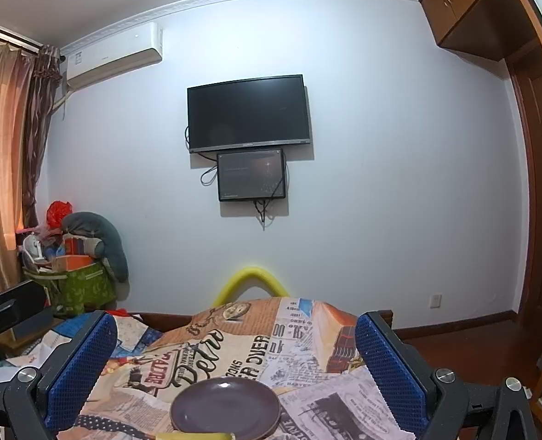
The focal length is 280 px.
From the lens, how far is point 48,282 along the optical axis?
135.2 centimetres

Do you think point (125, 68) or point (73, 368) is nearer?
point (73, 368)

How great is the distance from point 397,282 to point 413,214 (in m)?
0.44

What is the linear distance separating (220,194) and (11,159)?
1.63 meters

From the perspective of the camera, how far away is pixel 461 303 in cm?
165.8

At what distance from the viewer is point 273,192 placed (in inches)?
63.71

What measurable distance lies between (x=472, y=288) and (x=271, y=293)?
147.9 cm

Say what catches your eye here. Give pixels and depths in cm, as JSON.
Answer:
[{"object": "empty purple plate", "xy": [225, 409], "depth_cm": 42.7}, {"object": "newspaper-print cloth", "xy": [316, 386], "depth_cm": 50.1}]

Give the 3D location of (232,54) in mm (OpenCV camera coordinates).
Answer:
(-222, -1108, 1657)

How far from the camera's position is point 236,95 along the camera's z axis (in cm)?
159.9

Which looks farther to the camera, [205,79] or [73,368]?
[205,79]

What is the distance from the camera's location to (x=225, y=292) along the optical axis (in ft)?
5.62

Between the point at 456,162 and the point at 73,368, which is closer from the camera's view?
the point at 73,368

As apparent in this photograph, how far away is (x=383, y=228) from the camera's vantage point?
166.3 centimetres

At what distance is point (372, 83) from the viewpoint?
1.60 metres

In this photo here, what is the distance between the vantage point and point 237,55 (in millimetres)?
1655

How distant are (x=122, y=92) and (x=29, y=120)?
819 millimetres

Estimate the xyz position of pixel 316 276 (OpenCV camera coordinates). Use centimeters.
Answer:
(28.6, 34.1, 171.2)
